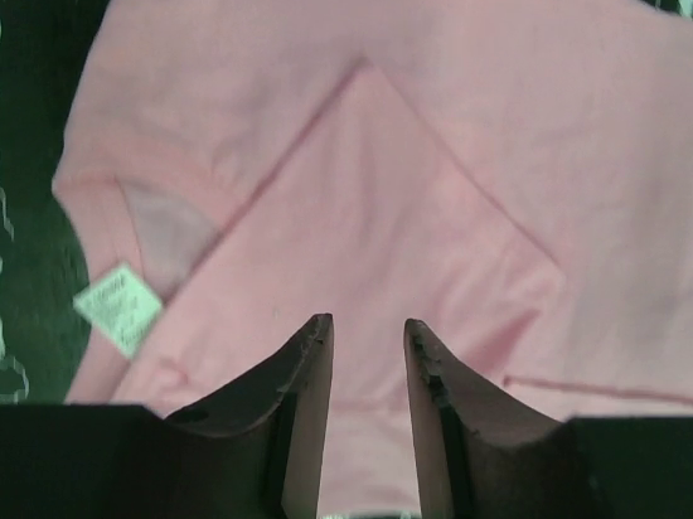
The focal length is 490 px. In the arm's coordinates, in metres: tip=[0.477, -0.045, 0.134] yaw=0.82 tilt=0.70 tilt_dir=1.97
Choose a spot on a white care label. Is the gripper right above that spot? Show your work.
White care label: at (119, 305)
Spot straight below the gripper: (299, 248)
Gap right in the picture ≈ -0.089 m
Gap up in the picture ≈ -0.023 m
Picture right, in the arm's axes = (cos(yaw), sin(yaw)) = (cos(0.82), sin(0.82)) = (0.682, 0.731)
Picture up, in the arm's axes = (-sin(yaw), cos(yaw)) = (-0.731, 0.682)
Move = gap right * picture right + gap up * picture up = -0.089 * (0.682, 0.731) + (-0.023) * (-0.731, 0.682) = (-0.044, -0.081) m
Target = tip + move = (0.477, -0.045) + (-0.044, -0.081) = (0.433, -0.126) m
Distance to move = sqrt((-0.044)^2 + (-0.081)^2) = 0.092 m
Lined up (within 0.02 m)? 0.092 >= 0.02, so no
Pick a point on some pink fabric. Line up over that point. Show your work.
Pink fabric: at (497, 151)
Spot straight below the gripper: (299, 248)
Gap right in the picture ≈ 0.114 m
Gap up in the picture ≈ 0.051 m
Picture right, in the arm's axes = (cos(yaw), sin(yaw)) = (cos(0.82), sin(0.82)) = (0.682, 0.731)
Picture up, in the arm's axes = (-sin(yaw), cos(yaw)) = (-0.731, 0.682)
Move = gap right * picture right + gap up * picture up = 0.114 * (0.682, 0.731) + 0.051 * (-0.731, 0.682) = (0.040, 0.118) m
Target = tip + move = (0.477, -0.045) + (0.040, 0.118) = (0.517, 0.073) m
Distance to move = sqrt(0.040^2 + 0.118^2) = 0.125 m
Lined up before the move (within 0.02 m)? 0.125 >= 0.02, so no
